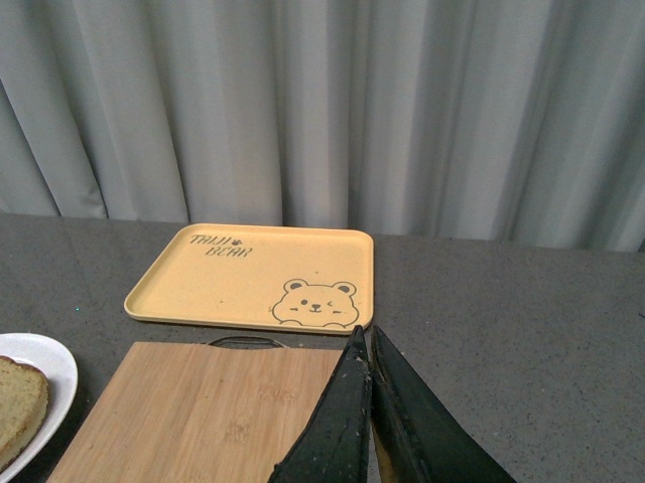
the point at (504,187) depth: 618mm
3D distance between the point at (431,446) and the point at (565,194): 662mm
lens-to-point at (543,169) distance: 624mm
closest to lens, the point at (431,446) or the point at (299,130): the point at (431,446)
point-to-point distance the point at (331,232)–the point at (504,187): 280mm
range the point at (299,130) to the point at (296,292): 249mm
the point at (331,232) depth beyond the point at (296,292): 126mm
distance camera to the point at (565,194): 611mm
